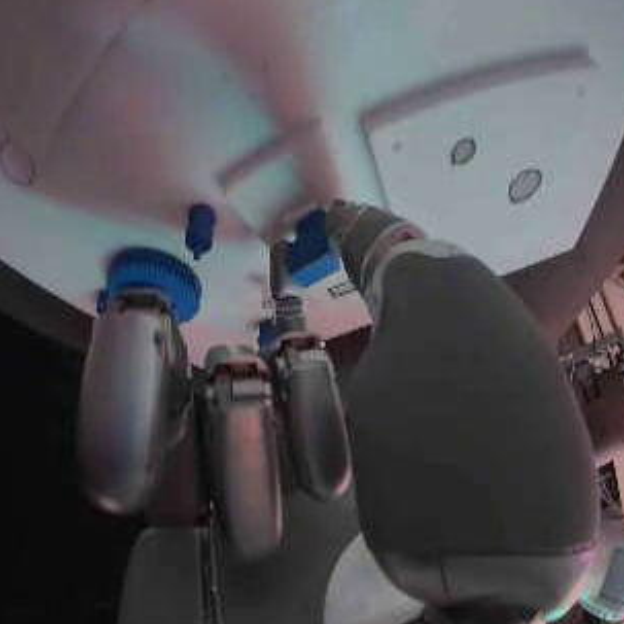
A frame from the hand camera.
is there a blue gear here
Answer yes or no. Yes.
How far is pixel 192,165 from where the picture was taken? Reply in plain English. Depth: 11.4cm.
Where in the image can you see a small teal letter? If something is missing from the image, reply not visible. not visible
